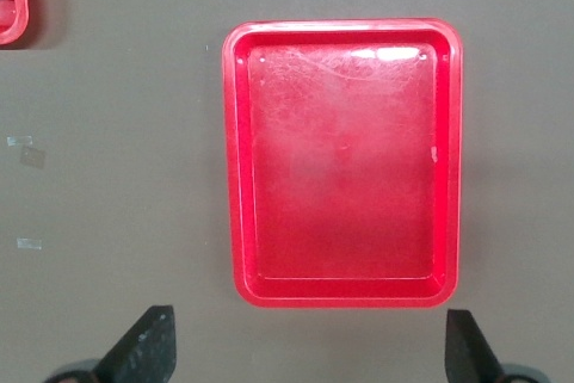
Aligning the TCP with the tray located at 344,107 requires a shift to the right.
Along the gripper's pointing direction, the tray located at 344,107 lies ahead of the fingertips by 0.39 m.
Aligning the fingers with the tray located at 344,107, as seen in the wrist camera, takes a vertical move of 0.07 m up.
